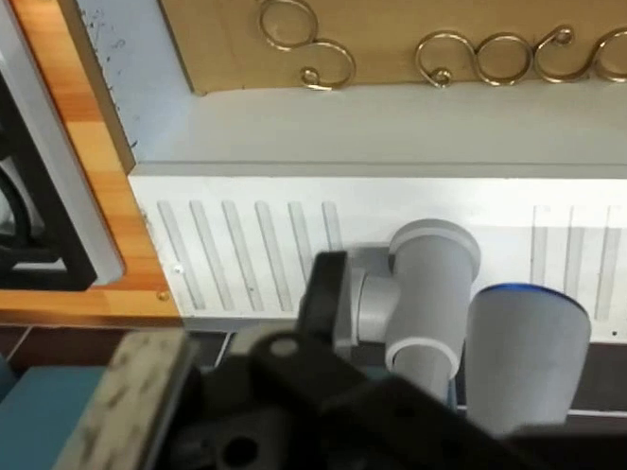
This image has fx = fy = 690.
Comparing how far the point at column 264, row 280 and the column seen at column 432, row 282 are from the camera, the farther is the point at column 264, row 280.
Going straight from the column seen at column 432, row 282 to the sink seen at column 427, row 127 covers 8.8 cm.
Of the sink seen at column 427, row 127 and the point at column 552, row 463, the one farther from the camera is the sink seen at column 427, row 127.
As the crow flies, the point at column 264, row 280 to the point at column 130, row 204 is 8.2 cm.
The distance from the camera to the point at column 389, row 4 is 37.4 cm.
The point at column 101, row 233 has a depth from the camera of 40.5 cm.
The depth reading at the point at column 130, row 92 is 38.9 cm.
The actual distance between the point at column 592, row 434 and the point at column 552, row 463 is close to 1.6 cm.
